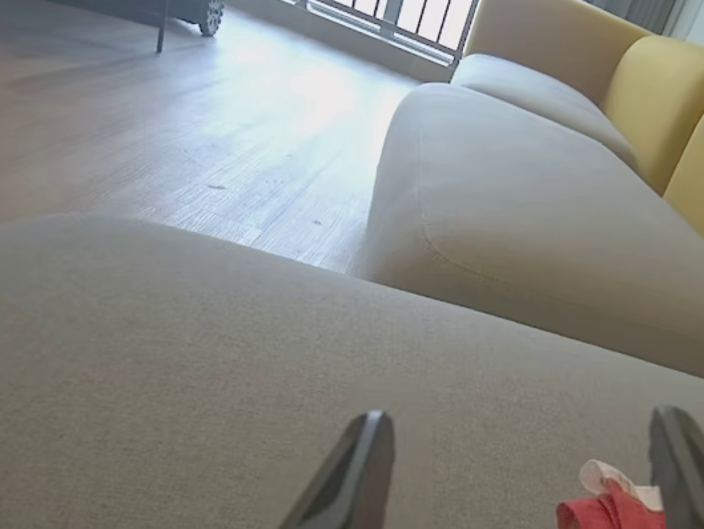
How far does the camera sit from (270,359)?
36.6 centimetres

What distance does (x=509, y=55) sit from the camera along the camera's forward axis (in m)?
2.90

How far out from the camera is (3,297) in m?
0.38

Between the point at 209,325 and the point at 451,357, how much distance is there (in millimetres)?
141

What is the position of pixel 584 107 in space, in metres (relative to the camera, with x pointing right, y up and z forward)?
(0.775, 0.537, 2.180)

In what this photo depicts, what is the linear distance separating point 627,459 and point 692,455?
0.29 metres

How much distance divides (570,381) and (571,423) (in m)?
0.06

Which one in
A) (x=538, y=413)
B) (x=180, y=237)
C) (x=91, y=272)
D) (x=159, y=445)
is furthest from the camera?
(x=180, y=237)

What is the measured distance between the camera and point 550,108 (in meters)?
1.92

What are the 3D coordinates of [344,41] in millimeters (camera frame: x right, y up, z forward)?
(-16, 1223, 3970)

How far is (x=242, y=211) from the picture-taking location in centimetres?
154.8

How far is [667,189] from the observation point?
1668 mm

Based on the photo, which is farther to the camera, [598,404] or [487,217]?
[487,217]

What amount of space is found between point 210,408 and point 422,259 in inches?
17.16

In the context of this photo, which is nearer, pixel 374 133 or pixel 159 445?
pixel 159 445

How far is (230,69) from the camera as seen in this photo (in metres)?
2.69

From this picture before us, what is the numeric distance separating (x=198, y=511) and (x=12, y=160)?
4.505 ft

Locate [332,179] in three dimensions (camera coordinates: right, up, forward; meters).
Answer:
(-0.044, 0.227, 1.907)

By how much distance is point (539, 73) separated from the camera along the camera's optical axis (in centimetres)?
260.7

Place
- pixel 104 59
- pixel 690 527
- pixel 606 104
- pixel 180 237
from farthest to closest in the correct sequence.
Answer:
pixel 606 104, pixel 104 59, pixel 180 237, pixel 690 527

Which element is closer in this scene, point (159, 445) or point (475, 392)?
point (159, 445)

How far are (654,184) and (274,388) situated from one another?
5.724ft

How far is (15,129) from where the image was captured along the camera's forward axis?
5.251ft
